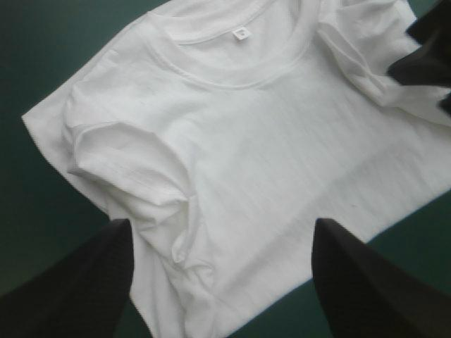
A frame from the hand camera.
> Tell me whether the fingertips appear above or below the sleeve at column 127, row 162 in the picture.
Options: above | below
below
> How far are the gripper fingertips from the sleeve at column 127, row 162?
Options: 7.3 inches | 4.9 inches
7.3 inches
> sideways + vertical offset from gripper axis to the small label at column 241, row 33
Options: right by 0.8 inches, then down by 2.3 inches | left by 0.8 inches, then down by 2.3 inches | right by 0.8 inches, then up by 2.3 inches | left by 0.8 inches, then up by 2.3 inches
right by 0.8 inches, then up by 2.3 inches
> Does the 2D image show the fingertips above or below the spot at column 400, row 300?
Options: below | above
above
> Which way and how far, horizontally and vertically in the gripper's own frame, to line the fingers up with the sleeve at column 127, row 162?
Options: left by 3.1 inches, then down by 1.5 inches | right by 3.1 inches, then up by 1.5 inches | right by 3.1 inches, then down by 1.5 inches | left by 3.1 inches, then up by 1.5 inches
left by 3.1 inches, then down by 1.5 inches
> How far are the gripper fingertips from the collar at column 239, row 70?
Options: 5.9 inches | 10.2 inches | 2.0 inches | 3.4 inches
10.2 inches
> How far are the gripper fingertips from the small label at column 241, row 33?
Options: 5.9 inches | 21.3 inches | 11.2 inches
11.2 inches
